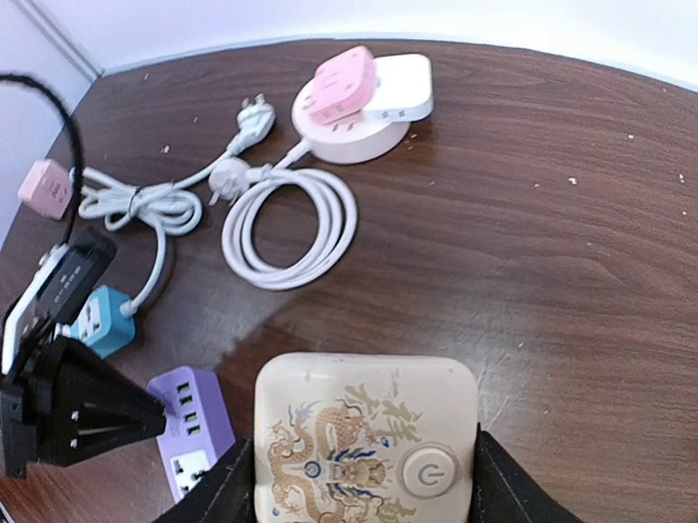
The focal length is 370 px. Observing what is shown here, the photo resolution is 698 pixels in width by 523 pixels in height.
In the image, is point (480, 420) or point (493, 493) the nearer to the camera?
point (493, 493)

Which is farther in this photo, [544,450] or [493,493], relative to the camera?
[544,450]

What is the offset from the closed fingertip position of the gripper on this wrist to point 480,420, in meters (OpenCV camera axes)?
(0.078, 0.047, 0.117)

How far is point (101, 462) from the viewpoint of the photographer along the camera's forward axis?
0.25 metres

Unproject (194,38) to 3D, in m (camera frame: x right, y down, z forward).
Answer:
(-0.239, -0.331, 0.452)

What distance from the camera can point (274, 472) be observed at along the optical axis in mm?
78

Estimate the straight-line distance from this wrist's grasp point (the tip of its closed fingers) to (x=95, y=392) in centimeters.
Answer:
16.8

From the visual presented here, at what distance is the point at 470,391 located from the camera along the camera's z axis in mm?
83

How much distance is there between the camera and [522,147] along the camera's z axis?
27.1 centimetres

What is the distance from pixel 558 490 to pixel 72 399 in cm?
29.6

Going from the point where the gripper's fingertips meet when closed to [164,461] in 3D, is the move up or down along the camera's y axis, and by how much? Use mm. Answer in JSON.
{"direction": "down", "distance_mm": 89}

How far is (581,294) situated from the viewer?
0.22m

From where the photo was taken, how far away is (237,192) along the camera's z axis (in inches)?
11.95

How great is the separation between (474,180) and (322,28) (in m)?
0.28

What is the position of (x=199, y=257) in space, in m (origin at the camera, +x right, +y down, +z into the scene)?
(-0.136, -0.001, 0.306)

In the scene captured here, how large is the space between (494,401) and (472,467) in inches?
5.91

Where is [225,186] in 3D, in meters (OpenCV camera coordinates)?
(-0.108, -0.061, 0.294)

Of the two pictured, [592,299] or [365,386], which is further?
[592,299]

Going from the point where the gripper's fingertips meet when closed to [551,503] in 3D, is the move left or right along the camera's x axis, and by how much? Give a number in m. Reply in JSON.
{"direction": "right", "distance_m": 0.037}

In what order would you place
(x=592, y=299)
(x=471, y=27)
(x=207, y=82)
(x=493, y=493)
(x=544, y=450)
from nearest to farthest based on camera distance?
1. (x=493, y=493)
2. (x=544, y=450)
3. (x=592, y=299)
4. (x=471, y=27)
5. (x=207, y=82)

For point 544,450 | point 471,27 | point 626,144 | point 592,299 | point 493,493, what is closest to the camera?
point 493,493

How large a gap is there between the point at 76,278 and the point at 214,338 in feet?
0.44

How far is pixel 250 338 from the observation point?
0.27m

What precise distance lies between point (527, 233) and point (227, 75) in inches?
15.19

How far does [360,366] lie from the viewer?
0.09m

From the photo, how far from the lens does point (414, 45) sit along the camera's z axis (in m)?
0.35

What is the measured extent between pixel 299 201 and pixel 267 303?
0.09 metres
